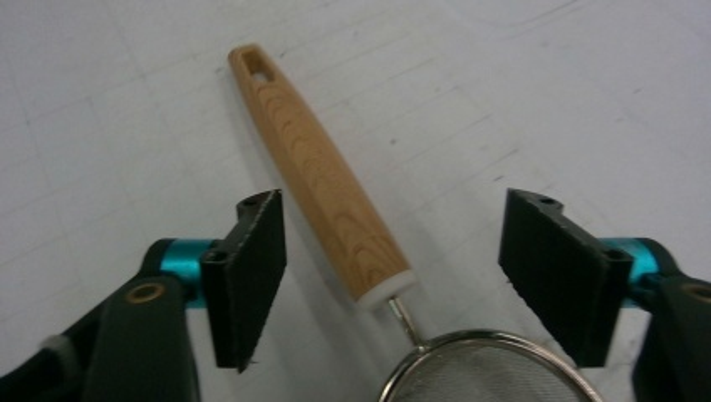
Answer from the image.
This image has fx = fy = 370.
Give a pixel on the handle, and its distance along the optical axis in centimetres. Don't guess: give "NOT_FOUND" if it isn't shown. (319, 180), 11.8 centimeters
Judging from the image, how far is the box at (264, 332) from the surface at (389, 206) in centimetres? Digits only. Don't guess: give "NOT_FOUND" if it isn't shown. NOT_FOUND
